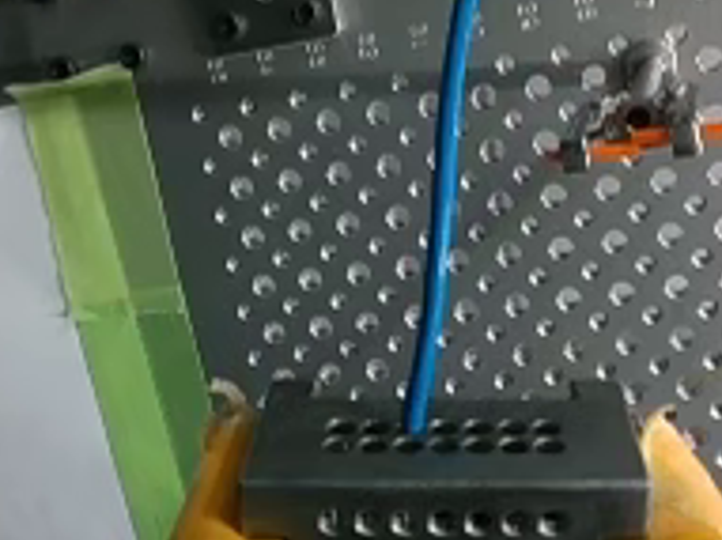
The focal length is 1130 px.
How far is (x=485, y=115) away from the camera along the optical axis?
0.415 m

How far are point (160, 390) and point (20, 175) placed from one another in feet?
0.342

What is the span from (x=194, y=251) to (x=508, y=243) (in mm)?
126

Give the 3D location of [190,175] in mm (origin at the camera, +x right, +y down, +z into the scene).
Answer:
(-66, -37, 451)

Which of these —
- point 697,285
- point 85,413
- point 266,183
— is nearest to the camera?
point 697,285

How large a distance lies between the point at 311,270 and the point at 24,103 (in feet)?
0.431

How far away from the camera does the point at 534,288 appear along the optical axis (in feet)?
1.404

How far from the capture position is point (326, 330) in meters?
0.457

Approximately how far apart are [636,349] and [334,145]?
138 millimetres

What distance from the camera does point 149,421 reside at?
486 millimetres

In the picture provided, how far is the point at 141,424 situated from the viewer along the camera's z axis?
0.487 meters

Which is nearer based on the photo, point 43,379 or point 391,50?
point 391,50

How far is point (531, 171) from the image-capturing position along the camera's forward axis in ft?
1.369

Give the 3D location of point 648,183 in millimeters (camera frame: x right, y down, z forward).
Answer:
(104, -31, 407)

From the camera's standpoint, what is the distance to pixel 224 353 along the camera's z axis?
0.468 metres

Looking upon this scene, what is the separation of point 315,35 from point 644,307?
0.158m

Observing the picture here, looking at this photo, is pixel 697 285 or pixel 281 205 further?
pixel 281 205

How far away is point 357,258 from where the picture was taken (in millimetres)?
443

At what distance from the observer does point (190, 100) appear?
1.453 ft

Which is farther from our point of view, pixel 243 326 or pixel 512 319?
pixel 243 326

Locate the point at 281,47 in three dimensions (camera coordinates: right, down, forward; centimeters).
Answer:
(-2.9, -8.3, 42.8)

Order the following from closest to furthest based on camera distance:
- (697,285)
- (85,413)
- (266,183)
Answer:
(697,285), (266,183), (85,413)

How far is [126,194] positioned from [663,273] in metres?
0.212
